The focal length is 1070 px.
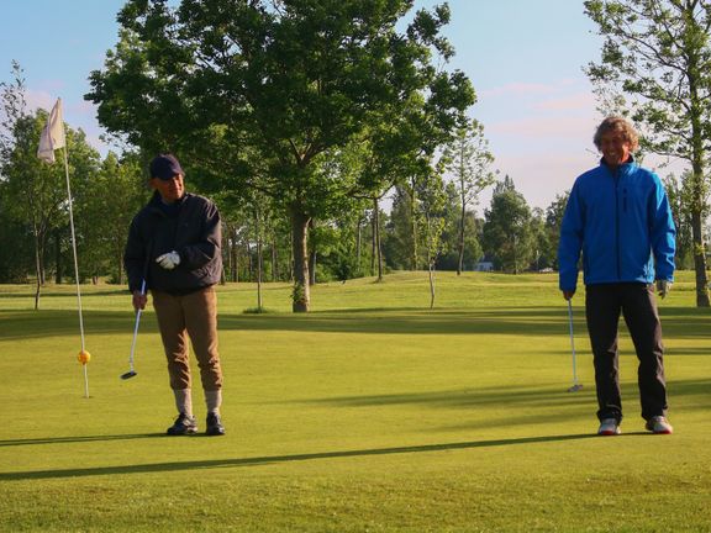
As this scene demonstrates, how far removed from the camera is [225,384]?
1649 cm

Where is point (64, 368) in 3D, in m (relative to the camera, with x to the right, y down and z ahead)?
(-5.43, 1.90, 20.08)

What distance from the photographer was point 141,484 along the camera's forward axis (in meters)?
7.05

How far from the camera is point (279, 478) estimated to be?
7.19 m

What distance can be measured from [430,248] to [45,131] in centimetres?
4854

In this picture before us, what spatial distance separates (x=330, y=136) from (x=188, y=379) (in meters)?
38.2

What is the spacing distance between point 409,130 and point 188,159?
10638 mm

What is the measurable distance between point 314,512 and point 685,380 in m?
10.6

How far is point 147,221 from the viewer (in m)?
10.2

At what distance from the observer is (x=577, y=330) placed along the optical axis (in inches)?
1341

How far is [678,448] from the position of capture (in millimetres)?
8087

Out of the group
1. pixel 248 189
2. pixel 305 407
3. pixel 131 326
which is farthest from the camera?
pixel 248 189

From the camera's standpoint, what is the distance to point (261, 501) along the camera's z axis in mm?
6506

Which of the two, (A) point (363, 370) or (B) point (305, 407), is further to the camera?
(A) point (363, 370)

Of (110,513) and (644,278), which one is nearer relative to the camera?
(110,513)

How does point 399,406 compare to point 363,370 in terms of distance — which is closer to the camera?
point 399,406

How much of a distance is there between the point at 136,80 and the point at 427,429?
4127 centimetres

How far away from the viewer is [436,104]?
162 feet

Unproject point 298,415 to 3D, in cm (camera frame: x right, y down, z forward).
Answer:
(-63, 164, 1184)

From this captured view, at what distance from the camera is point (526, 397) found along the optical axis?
13426 mm

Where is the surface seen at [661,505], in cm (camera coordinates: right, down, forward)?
(176, 137, 616)

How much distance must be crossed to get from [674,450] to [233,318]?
1030 inches

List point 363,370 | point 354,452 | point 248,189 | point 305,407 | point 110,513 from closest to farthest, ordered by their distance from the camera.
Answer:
point 110,513, point 354,452, point 305,407, point 363,370, point 248,189
